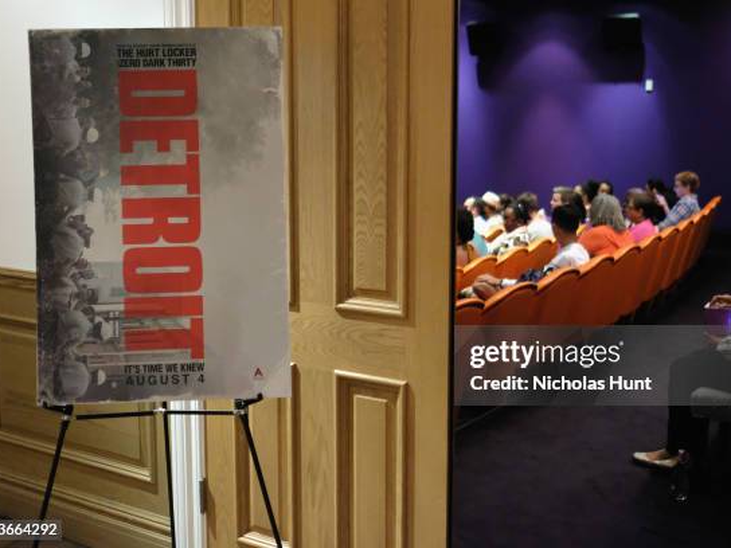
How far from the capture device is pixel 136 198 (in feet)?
7.55

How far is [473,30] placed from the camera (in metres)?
14.3

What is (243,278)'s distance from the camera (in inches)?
91.2

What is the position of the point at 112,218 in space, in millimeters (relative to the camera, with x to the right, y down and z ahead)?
(-677, -149, 2307)

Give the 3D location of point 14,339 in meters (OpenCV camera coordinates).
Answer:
(-1.54, 0.29, 3.79)

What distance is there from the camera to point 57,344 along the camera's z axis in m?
2.31

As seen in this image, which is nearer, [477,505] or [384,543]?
[384,543]

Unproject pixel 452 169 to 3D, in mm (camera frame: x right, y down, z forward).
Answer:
(250, -300, 2473)

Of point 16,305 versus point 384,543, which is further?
point 16,305

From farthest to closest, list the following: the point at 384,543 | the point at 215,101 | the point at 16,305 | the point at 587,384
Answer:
the point at 587,384, the point at 16,305, the point at 384,543, the point at 215,101

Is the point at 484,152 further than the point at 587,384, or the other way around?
the point at 484,152

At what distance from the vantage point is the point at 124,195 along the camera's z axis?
231cm

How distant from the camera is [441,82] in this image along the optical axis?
2.46 metres

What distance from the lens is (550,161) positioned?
14.3 m

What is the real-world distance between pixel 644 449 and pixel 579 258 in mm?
1344

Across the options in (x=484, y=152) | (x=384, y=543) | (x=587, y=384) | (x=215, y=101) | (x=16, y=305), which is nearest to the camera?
(x=215, y=101)

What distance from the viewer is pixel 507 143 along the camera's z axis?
14.6m

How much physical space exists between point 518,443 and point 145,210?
121 inches

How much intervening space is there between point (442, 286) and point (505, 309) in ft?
6.67

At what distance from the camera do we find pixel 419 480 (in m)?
2.64

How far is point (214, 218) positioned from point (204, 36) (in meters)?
0.48

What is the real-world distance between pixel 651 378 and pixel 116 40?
461 cm

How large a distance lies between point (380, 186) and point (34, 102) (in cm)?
100
